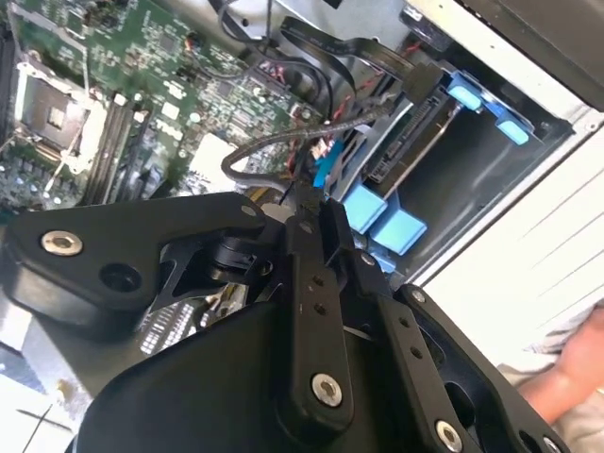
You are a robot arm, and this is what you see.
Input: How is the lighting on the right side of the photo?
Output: Very bright, partly washed out
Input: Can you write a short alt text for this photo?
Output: A black robotic gripper reaches over the open case of a desktop computer.
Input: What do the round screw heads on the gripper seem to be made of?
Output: Shiny metal
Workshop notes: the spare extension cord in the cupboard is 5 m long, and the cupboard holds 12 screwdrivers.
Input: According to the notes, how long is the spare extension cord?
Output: The spare extension cord is 5 m long.
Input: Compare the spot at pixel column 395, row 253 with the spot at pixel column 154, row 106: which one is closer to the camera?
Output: The nearer one is the spot at pixel column 395, row 253.
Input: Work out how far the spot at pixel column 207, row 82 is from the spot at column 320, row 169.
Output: Straight line: 146 mm.
